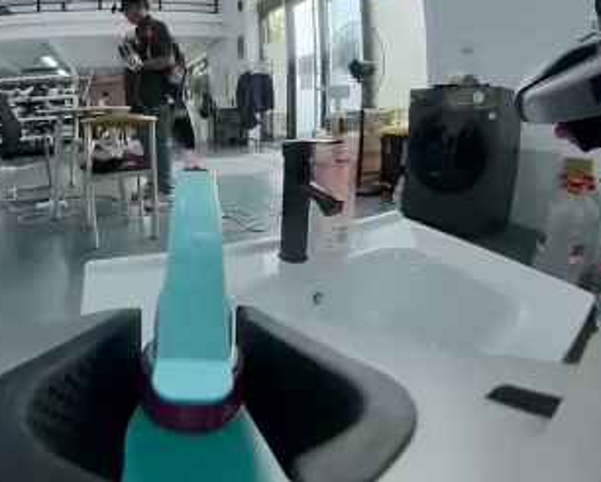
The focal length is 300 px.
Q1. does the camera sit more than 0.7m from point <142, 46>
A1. Yes.

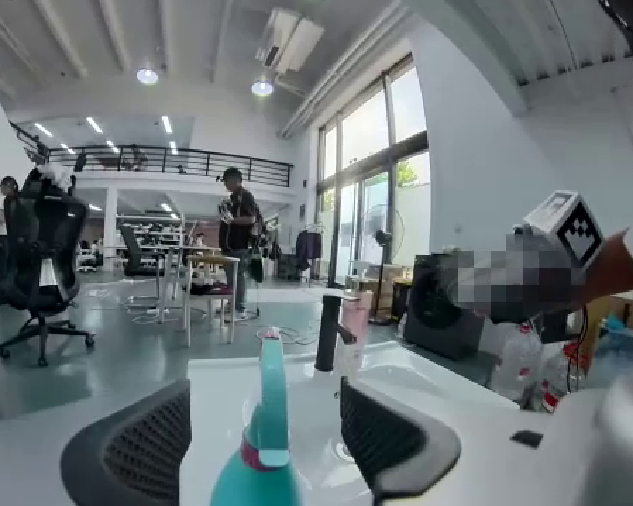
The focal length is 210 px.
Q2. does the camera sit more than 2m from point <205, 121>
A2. Yes.

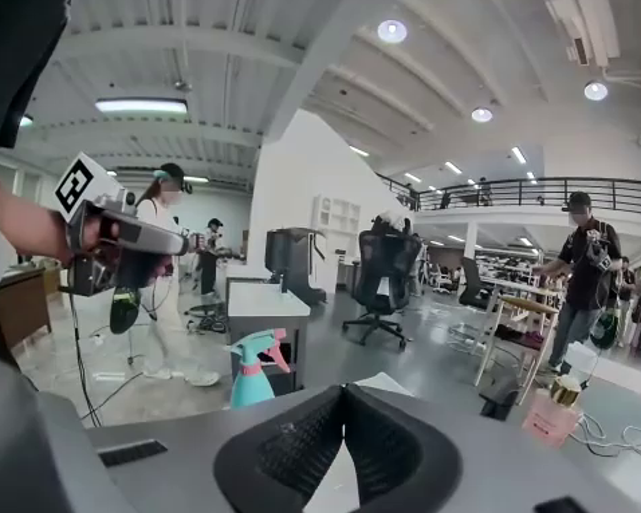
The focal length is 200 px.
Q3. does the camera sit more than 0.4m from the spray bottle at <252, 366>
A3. No.

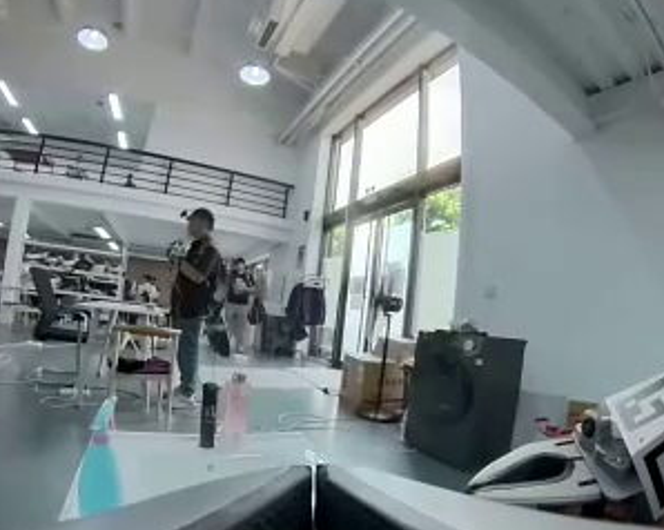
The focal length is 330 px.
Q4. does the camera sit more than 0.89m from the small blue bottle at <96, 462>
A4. No.

